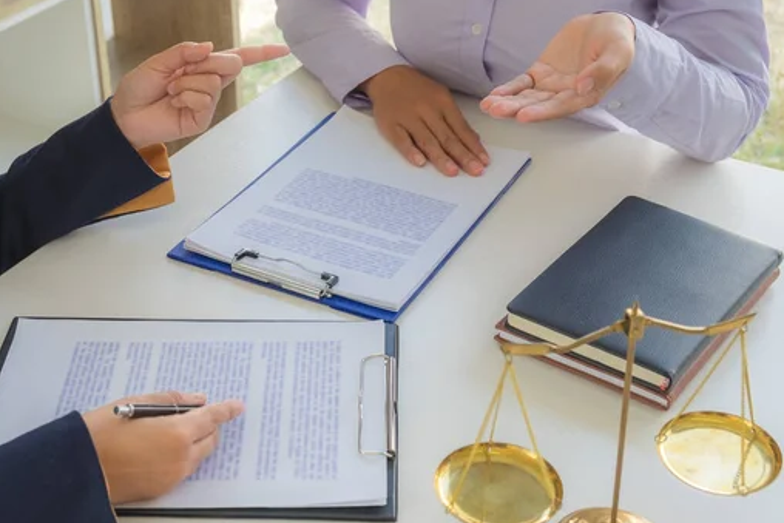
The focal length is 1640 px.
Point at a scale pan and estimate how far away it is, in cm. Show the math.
Pixel: (499, 488)
Edge pixels: (434, 477), (560, 497)
Span in pixels = √((560 − 434)² + (497 − 477)²) = 128 px
Physical span ≈ 8.4 cm
Depth = focal length × physical span ÷ span in pixels = 1640 × 8.4 ÷ 128 = 107.6 cm
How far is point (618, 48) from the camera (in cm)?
127.6
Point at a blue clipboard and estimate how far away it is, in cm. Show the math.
Pixel: (334, 298)
Edge pixels: (170, 258), (473, 230)
Span in pixels = √((473 − 170)² + (258 − 230)²) = 304 px
Physical span ≈ 23.1 cm
Depth = focal length × physical span ÷ span in pixels = 1640 × 23.1 ÷ 304 = 124.6 cm
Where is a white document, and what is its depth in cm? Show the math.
Pixel: (218, 366)
Edge pixels: (5, 363), (385, 428)
Span in pixels = √((385 − 5)² + (428 − 363)²) = 386 px
Physical span ≈ 27.4 cm
Depth = focal length × physical span ÷ span in pixels = 1640 × 27.4 ÷ 386 = 116.4 cm
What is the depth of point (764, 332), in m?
1.21
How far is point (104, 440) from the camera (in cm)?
108.4
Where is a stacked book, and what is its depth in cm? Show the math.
Pixel: (653, 281)
Edge pixels: (496, 337), (780, 253)
Span in pixels = √((780 − 496)² + (337 − 253)²) = 296 px
Physical span ≈ 21.7 cm
Depth = focal length × physical span ÷ span in pixels = 1640 × 21.7 ÷ 296 = 120.2 cm
